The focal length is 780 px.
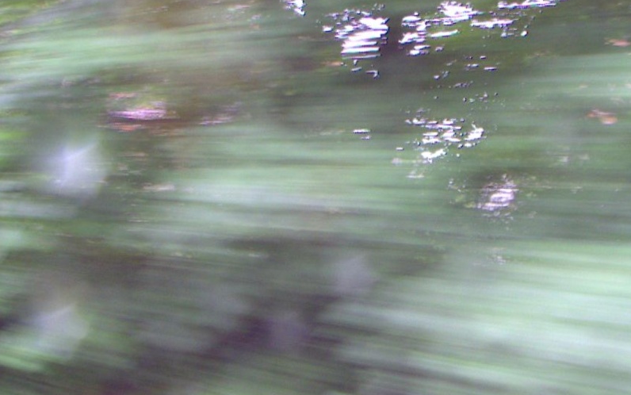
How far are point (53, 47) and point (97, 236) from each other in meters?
1.11

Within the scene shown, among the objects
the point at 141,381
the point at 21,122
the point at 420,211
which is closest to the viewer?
the point at 420,211

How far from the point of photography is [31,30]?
12.8ft

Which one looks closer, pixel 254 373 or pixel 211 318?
pixel 254 373

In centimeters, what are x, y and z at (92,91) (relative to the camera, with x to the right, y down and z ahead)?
(-123, -55, 469)

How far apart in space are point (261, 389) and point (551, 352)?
2.11 metres

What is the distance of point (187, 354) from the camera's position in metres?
4.97

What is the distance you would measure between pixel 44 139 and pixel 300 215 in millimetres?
1924

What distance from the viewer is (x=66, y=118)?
4758mm

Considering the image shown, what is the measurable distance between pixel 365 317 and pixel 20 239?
5.94ft

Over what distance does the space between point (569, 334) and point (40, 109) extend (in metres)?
3.26

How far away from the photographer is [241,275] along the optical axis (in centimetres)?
399

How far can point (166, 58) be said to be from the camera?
371 cm

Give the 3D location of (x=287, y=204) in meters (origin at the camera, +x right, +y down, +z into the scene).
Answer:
(-0.10, 0.03, 3.05)

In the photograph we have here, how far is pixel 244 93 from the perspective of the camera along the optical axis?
15.6 feet

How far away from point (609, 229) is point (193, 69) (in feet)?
6.87

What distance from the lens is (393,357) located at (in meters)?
3.89

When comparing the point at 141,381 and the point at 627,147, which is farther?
the point at 141,381

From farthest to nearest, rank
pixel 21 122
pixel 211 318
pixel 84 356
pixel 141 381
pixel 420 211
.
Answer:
pixel 84 356 > pixel 141 381 > pixel 211 318 > pixel 21 122 > pixel 420 211

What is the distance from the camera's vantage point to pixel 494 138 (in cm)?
362

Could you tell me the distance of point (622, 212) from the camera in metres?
2.62

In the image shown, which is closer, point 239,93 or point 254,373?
point 254,373

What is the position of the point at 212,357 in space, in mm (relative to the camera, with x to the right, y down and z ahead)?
(-644, 969, 4925)
